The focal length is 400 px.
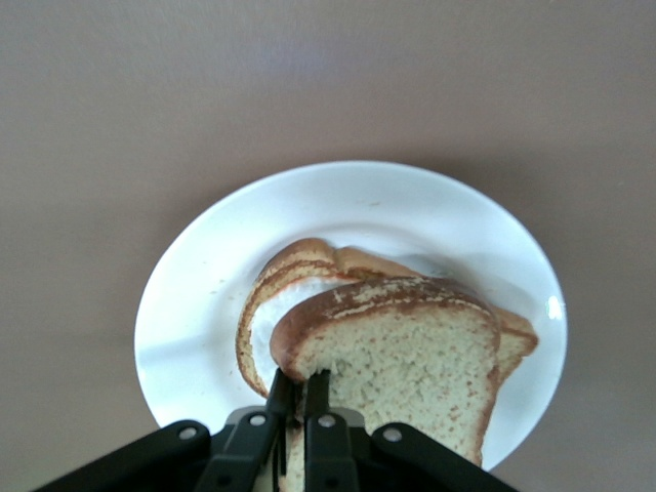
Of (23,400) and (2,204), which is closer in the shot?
(2,204)

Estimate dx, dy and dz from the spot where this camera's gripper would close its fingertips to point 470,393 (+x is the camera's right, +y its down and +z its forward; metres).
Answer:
(0.071, 0.002, 0.005)

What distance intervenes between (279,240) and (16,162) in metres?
0.14

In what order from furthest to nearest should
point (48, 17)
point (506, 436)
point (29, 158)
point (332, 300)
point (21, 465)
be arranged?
1. point (21, 465)
2. point (506, 436)
3. point (29, 158)
4. point (48, 17)
5. point (332, 300)

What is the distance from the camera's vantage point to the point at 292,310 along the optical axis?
0.16 m

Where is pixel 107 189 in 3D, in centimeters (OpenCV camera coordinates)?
(-11.7, -3.1, 20.6)

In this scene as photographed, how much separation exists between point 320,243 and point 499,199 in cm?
9.9

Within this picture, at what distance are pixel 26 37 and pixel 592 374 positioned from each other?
1.200 feet

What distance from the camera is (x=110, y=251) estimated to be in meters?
0.22

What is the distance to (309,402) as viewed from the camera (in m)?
0.13

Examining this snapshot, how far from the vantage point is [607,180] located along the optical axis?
0.21 meters

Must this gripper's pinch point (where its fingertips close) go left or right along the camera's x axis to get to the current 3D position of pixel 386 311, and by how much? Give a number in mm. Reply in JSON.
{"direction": "right", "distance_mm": 32}

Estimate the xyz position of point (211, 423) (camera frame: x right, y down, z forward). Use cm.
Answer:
(-6.9, 10.3, 23.0)

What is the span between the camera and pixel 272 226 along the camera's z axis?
0.19 metres

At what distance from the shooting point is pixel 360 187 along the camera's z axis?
0.18m

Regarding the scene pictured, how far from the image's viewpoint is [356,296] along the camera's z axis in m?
0.15

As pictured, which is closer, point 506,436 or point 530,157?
point 530,157

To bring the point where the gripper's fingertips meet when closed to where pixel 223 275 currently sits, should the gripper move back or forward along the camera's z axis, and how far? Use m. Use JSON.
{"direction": "forward", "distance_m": 0.034}

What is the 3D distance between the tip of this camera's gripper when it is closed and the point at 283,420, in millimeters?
37

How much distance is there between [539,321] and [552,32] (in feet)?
0.46

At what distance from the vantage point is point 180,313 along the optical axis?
0.20 m

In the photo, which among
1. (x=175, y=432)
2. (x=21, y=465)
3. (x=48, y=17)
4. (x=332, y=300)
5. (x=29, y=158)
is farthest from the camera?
(x=21, y=465)

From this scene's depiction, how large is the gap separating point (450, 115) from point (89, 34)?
17.3cm

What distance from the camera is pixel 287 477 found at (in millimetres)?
148

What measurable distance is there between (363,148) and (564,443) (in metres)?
0.25

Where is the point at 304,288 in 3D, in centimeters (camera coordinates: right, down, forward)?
(-1.2, 1.9, 18.6)
